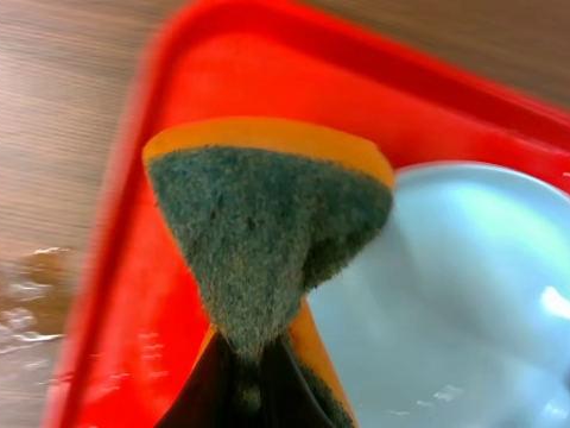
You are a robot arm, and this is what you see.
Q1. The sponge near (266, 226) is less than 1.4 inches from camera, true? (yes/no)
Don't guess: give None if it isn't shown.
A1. no

